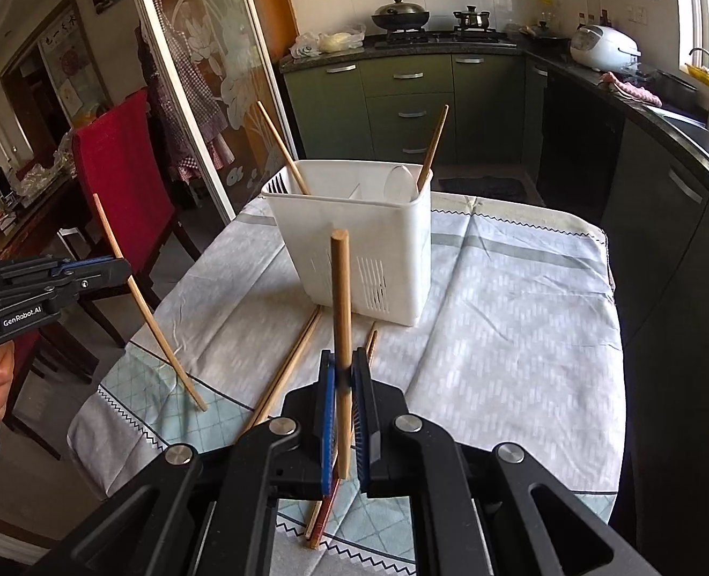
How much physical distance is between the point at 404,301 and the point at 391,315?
0.032 meters

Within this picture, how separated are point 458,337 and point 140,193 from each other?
1204 millimetres

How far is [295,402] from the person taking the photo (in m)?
0.096

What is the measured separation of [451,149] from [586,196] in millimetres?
896

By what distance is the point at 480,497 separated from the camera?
6.5 centimetres

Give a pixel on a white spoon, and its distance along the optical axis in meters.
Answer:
(397, 183), 0.235 meters

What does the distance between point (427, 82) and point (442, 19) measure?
2.131ft

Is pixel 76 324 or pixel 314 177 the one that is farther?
pixel 76 324

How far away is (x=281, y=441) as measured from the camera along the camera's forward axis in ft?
0.242

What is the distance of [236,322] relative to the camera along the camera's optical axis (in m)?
0.390

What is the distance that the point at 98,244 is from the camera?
1.166m

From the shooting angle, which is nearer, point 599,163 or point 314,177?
point 314,177

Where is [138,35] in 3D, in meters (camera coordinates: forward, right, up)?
(0.761, -0.801, 0.957)

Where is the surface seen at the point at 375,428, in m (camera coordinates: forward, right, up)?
(0.080, 0.006, -0.036)

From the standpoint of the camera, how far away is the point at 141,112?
2.943 feet

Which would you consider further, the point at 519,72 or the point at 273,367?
the point at 519,72

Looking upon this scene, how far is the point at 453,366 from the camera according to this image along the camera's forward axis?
304mm

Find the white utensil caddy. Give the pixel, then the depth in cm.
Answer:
(368, 245), 27.3 cm

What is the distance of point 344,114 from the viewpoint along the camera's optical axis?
1.602 meters
